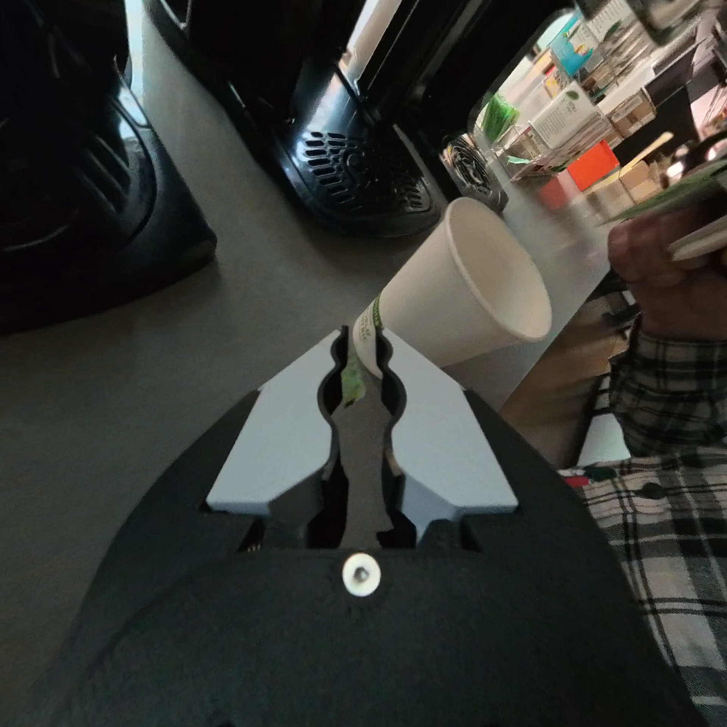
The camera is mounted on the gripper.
[request] Which is nearer to us in this shot, the spot at [67, 297] or the spot at [142, 41]?
[reply] The spot at [67, 297].
[request] Which is nearer to us in this shot, the spot at [569, 81] or the spot at [693, 543]?
[reply] The spot at [693, 543].
[request] Which is nearer to us in this shot, the spot at [22, 162] or the spot at [551, 235]?
[reply] The spot at [22, 162].
[request] How much distance separates the camera from the spot at [182, 234]?
[reply] 16.5 cm.
[request] Report the point-to-point distance between the spot at [67, 297] and the spot at [182, 234].
[reply] 6.2 cm.
[request] need distance the spot at [22, 162] to the spot at [142, 41]
[reply] 16.3 cm.
